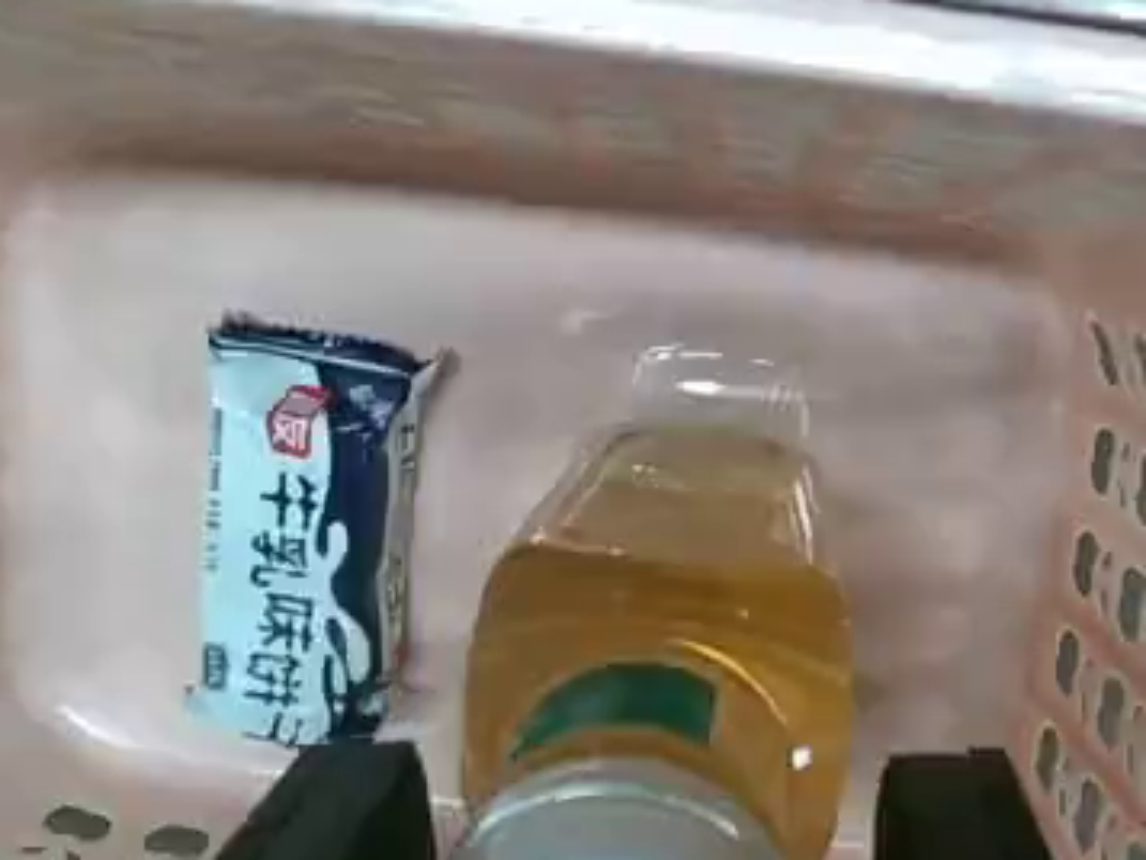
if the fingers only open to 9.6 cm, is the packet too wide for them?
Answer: no
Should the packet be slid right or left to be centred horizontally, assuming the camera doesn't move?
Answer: right
